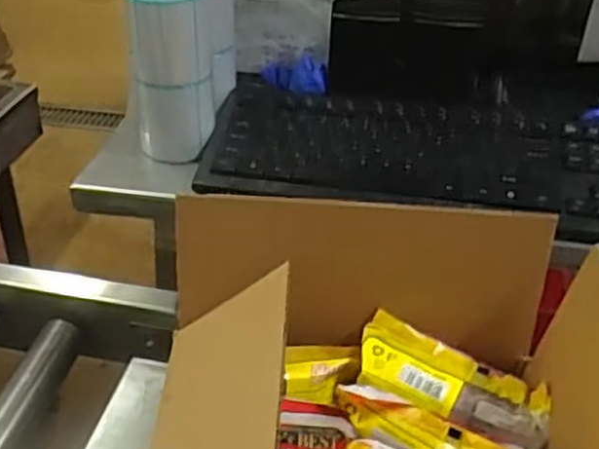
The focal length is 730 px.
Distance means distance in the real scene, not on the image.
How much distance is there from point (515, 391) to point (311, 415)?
0.516ft

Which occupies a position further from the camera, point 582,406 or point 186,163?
point 186,163

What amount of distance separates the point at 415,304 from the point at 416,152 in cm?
12.9

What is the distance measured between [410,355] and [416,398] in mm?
40

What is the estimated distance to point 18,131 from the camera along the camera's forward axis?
1309mm

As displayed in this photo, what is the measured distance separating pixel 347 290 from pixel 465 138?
0.17 m

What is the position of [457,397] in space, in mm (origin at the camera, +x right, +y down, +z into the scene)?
(119, 132, 566)

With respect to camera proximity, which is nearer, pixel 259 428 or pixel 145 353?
pixel 259 428

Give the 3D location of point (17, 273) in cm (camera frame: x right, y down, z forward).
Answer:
(-31.8, 5.5, 80.1)

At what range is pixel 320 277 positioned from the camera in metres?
0.61

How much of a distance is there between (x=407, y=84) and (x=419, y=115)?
4.2 centimetres

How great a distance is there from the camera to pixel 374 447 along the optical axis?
0.52m

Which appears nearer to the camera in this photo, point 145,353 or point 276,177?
point 276,177

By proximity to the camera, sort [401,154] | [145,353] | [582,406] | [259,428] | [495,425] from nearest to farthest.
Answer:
1. [259,428]
2. [582,406]
3. [495,425]
4. [401,154]
5. [145,353]

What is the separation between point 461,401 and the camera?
0.56 metres

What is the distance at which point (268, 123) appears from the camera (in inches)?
26.03

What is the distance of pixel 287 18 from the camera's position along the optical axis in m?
0.72

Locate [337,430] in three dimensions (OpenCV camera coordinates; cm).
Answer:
(2.8, 15.6, 55.3)

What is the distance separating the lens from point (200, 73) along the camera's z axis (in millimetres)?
629

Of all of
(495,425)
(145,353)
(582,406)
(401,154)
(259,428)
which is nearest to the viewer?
(259,428)

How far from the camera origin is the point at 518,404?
0.56 meters

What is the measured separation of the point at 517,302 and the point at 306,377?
17.8 cm

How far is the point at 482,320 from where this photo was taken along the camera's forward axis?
608mm
